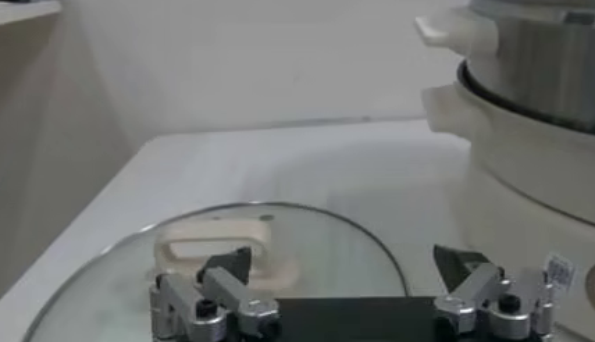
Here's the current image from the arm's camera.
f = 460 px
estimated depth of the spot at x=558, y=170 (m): 0.259
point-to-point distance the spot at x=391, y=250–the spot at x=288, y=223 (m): 0.105
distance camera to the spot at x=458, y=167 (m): 0.526
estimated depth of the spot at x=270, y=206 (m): 0.482
